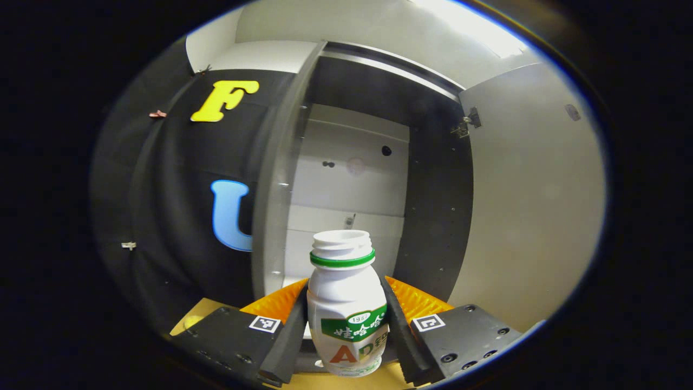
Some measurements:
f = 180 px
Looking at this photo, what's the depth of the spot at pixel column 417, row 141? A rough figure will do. Roughly 53 cm.
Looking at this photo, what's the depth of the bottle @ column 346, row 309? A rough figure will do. Roughly 8 cm.
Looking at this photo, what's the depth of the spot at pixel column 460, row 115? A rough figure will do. Roughly 32 cm.
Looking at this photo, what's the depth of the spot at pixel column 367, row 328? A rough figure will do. Roughly 8 cm.
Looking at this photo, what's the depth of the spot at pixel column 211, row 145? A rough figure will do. Roughly 55 cm.
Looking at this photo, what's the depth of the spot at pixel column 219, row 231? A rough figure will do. Roughly 55 cm.
